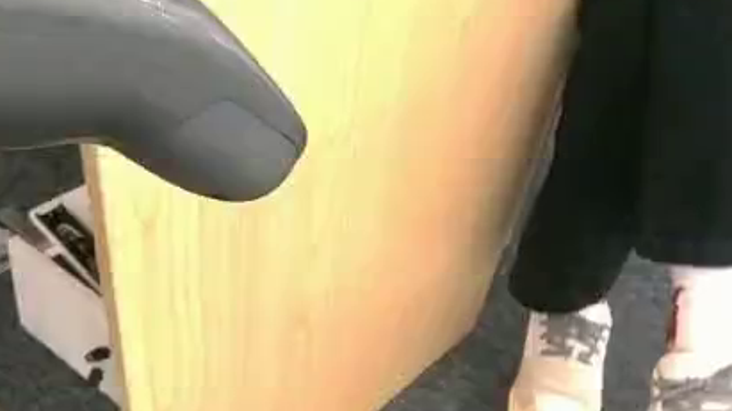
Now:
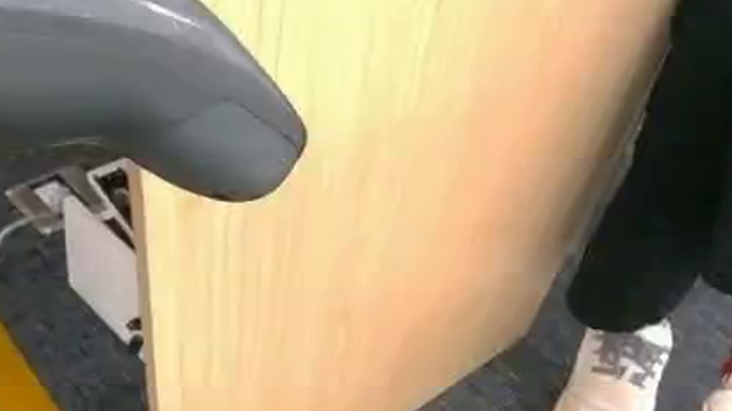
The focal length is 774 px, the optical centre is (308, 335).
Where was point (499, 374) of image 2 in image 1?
[454, 368]
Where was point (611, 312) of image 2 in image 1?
[555, 290]
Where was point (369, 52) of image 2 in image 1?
[305, 65]
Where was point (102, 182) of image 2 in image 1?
[45, 219]
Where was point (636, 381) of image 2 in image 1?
[583, 359]
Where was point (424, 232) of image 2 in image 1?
[370, 234]
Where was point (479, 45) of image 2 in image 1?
[405, 51]
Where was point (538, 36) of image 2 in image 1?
[458, 39]
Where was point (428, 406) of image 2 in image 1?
[389, 406]
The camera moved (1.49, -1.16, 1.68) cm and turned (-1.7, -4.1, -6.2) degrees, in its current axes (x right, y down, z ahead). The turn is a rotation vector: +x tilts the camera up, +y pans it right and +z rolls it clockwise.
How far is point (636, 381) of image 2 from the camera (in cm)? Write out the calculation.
Match in image 1: (583, 359)
Lens distortion: small
Corrected for the turn = (583, 359) rotated by (1.7, 4.1, 6.2) degrees = (644, 370)
Shift in y = 370 - 381 = -11 px
Pixels from centre = 370 - 335 = 35 px
Depth = (focal length · move down - pixels from centre · move ahead) / shift = (774 · (-1.16) - 35 · 1.68) / (-11) = (-897.84 - 58.8) / (-11) = -956.64 / (-11) = 87.0 cm
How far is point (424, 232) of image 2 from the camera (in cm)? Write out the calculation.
Match in image 1: (370, 234)
Lens distortion: small
Corrected for the turn = (370, 234) rotated by (1.7, 4.1, 6.2) degrees = (438, 220)
Shift in x = 438 - 424 = 14 px
Pixels from centre = 438 - 308 = 130 px
Depth = (focal length · move right - pixels from centre · move ahead) / shift = (774 · 1.49 - 130 · 1.68) / 14 = (1153.26 - 218.4) / 14 = 934.86 / 14 = 66.8 cm
